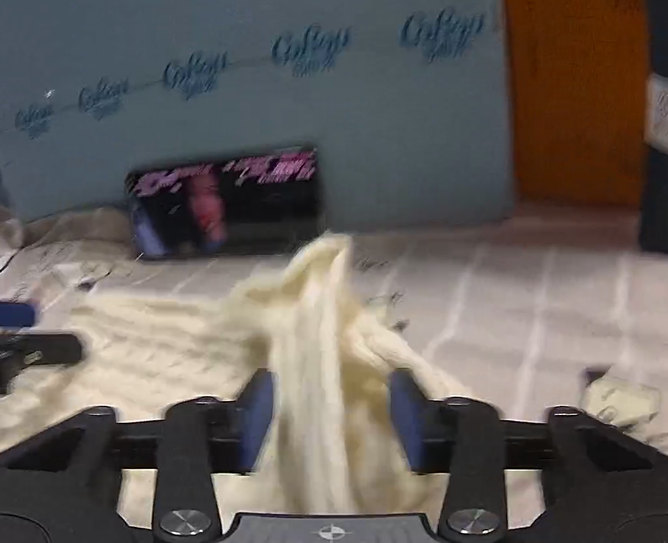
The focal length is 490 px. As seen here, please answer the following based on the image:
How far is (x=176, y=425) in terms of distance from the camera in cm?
8.4

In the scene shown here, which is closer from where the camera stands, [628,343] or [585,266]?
[628,343]

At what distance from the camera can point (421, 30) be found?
0.934ft

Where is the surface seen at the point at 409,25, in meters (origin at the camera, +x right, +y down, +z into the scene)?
(0.049, -0.158, 0.284)

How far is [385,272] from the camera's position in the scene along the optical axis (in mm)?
315

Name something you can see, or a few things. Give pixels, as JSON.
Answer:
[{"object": "sweater", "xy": [325, 351]}]

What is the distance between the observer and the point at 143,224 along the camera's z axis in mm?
381

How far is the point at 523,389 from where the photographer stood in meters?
0.190

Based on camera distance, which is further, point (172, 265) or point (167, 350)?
point (172, 265)

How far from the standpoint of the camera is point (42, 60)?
337 millimetres

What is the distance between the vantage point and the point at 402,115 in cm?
31.8

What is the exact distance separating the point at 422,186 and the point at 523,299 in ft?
0.398

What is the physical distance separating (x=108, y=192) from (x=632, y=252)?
0.413m

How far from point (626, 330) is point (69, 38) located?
0.439 meters

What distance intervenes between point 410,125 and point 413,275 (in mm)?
103

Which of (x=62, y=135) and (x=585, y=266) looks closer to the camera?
(x=585, y=266)

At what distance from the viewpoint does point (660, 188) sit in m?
0.253

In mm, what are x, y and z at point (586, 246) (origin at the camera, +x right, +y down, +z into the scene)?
(167, -16, 293)
